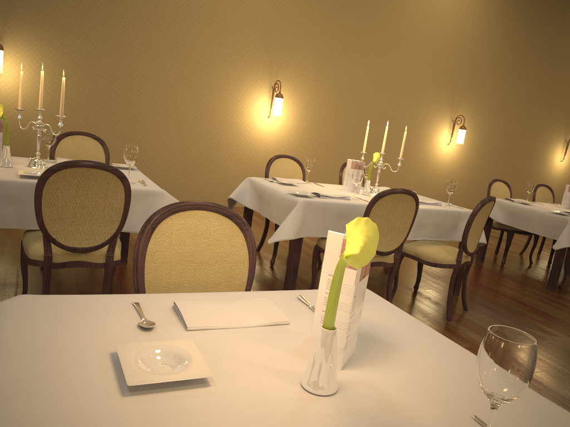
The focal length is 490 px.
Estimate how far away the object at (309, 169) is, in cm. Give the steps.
Opposite edges: (310, 157), (307, 182)
Physical size ≈ 22.7 cm
Apparent size = √((310 − 307)² + (182 − 157)²) = 25 px
Distance = focal length × physical size ÷ apparent size = 490 × 22.7 ÷ 25 = 444.9 cm
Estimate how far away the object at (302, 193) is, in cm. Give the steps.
Opposite edges: (289, 192), (316, 195)
Physical size ≈ 19.7 cm
Apparent size = √((316 − 289)² + (195 − 192)²) = 27 px
Distance = focal length × physical size ÷ apparent size = 490 × 19.7 ÷ 27 = 357.5 cm
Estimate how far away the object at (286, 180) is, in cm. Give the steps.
Opposite edges: (271, 178), (304, 181)
Physical size ≈ 29.1 cm
Apparent size = √((304 − 271)² + (181 − 178)²) = 33 px
Distance = focal length × physical size ÷ apparent size = 490 × 29.1 ÷ 33 = 432.1 cm
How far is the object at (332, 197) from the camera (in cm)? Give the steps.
Opposite edges: (309, 194), (350, 198)
Physical size ≈ 31.6 cm
Apparent size = √((350 − 309)² + (198 − 194)²) = 41 px
Distance = focal length × physical size ÷ apparent size = 490 × 31.6 ÷ 41 = 377.7 cm
